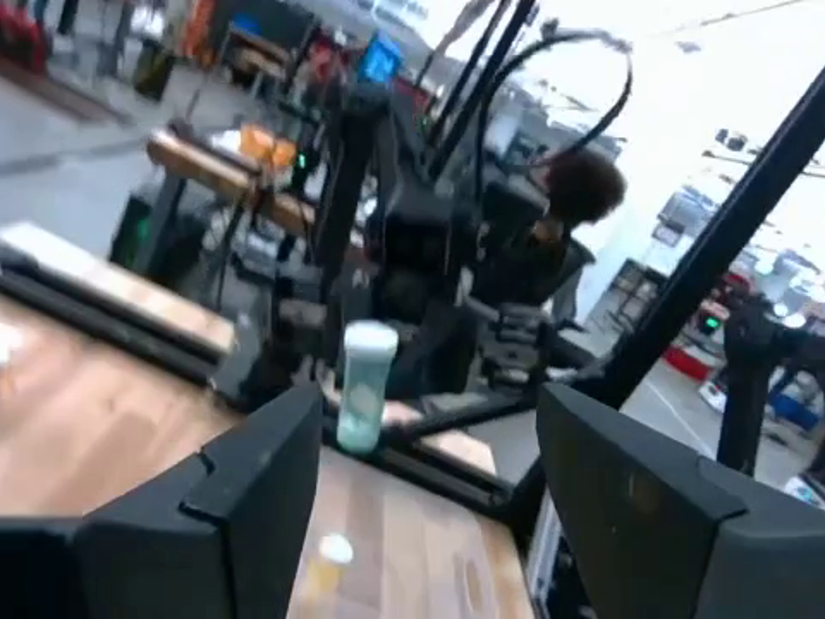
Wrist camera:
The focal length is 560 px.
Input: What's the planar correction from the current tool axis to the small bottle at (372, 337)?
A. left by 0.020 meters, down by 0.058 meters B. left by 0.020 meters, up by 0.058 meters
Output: A. left by 0.020 meters, down by 0.058 meters
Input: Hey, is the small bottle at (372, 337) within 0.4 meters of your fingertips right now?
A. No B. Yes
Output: B. Yes
